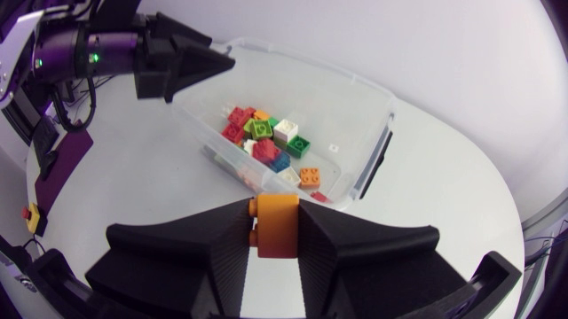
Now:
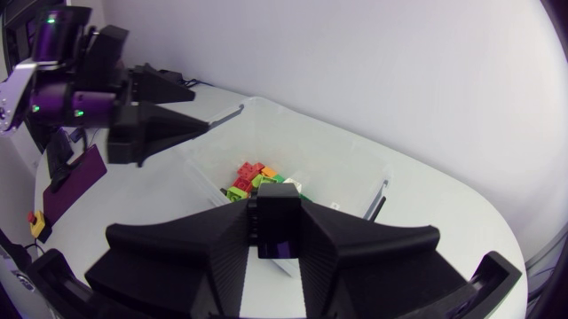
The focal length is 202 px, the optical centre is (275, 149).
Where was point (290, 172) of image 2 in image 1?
[284, 113]
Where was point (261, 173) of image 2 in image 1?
[253, 116]
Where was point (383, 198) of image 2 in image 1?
[390, 132]
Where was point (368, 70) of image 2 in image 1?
[360, 12]
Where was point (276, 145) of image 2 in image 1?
[268, 86]
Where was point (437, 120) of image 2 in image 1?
[432, 66]
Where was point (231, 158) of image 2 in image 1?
[220, 104]
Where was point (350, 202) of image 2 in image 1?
[350, 141]
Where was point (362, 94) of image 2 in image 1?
[354, 36]
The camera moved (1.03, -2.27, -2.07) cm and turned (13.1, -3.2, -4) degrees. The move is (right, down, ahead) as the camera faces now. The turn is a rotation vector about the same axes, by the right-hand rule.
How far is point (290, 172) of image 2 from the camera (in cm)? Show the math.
In image 1: (284, 113)
Lens distortion: small
With the camera's turn undone = (284, 113) rotated by (-13.1, 3.2, 4) degrees = (296, 161)
Disparity in y = 161 - 172 = -11 px
Pixels from centre = 161 - 149 = 12 px
Depth = (focal length * move down - pixels from centre * move ahead) / disparity = (202 * (-2.27) - 12 * (-2.07)) / (-11) = (-458.54 - (-24.84)) / (-11) = -433.7 / (-11) = 39.4 cm
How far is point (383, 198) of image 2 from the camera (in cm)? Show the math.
In image 1: (390, 132)
Lens distortion: too large to triangulate
Depth by eye ~ 21.7 cm
